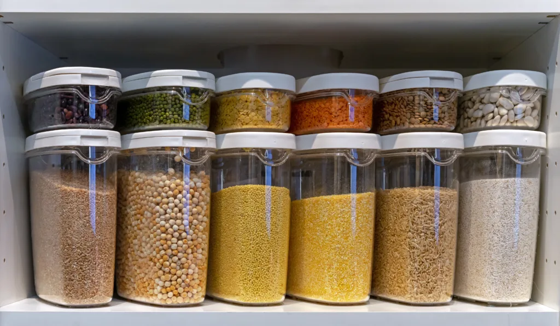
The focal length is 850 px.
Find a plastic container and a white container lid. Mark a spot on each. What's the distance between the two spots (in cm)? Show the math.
Plastic container: at (74, 214), depth: about 86.6 cm
White container lid: at (73, 77), depth: about 86.8 cm
Offset across the image: about 14.0 cm
Depth offset = 86.8 - 86.6 = 0.2 cm
Straight-line distance = sqrt(offset across the image^2 + depth offset^2) = sqrt(14.0^2 + 0.2^2) = 14.0 cm
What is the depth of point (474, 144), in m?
0.908
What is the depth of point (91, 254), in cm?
86.8
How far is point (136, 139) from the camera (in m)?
0.895
